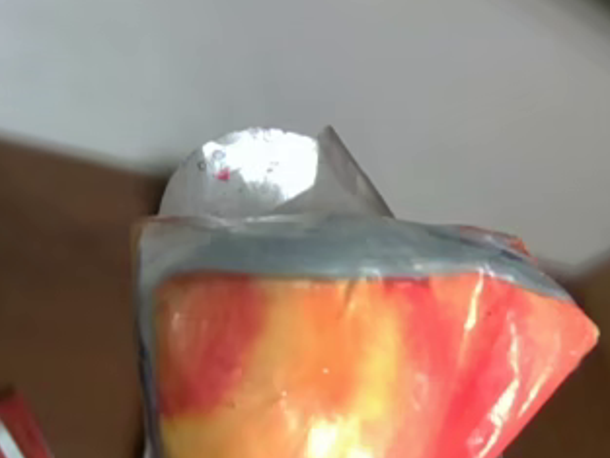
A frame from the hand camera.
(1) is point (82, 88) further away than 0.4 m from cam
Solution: Yes
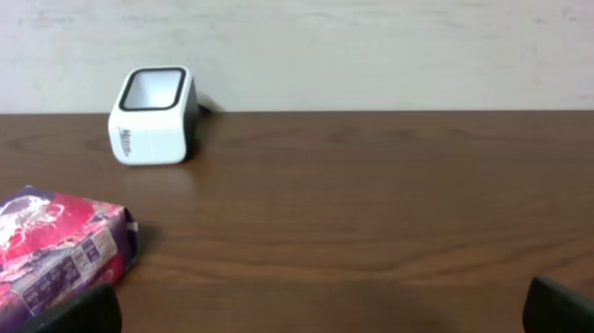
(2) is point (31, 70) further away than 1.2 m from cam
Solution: No
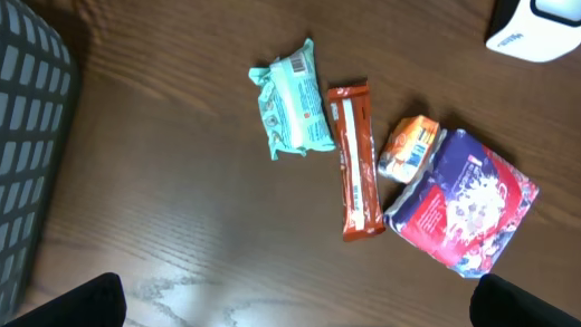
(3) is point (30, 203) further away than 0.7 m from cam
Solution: No
